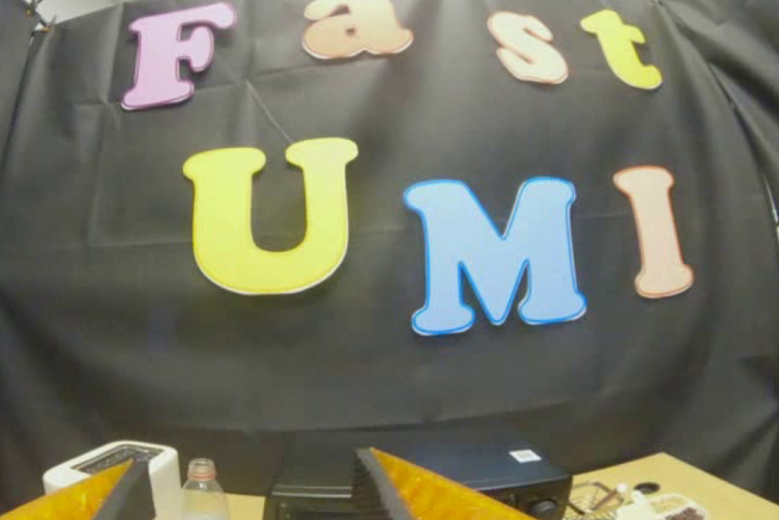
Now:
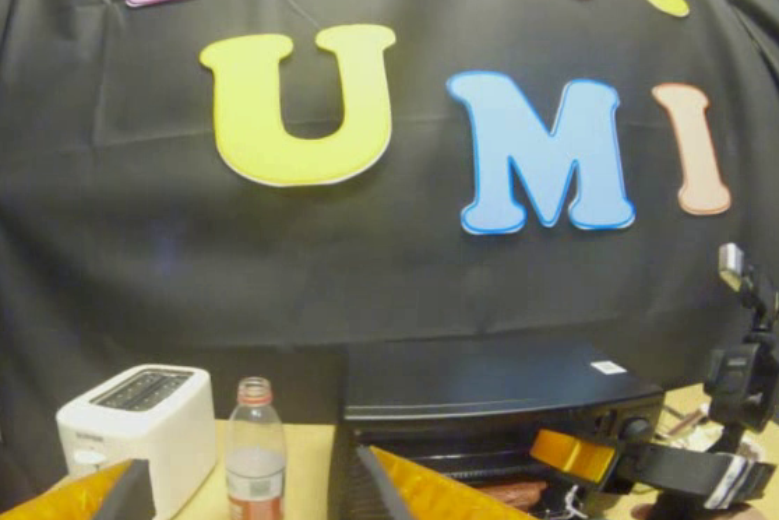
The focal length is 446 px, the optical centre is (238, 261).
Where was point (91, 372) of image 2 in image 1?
[77, 443]
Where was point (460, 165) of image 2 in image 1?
[412, 273]
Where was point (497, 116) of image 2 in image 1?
[450, 224]
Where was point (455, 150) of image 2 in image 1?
[409, 258]
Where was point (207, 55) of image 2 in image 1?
[189, 166]
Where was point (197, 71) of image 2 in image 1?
[180, 182]
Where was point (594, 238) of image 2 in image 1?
[543, 331]
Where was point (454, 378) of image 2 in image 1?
hidden
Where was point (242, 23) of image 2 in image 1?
[222, 132]
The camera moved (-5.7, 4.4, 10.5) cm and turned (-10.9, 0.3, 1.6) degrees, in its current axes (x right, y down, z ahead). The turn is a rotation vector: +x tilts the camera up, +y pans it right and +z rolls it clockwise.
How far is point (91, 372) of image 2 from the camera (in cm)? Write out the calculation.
Same point in image 1: (77, 443)
Lens distortion: too large to triangulate
Depth ≈ 84.1 cm
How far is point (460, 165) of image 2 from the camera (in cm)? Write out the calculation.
Same point in image 1: (412, 273)
Lens distortion: too large to triangulate
Depth ≈ 68.4 cm
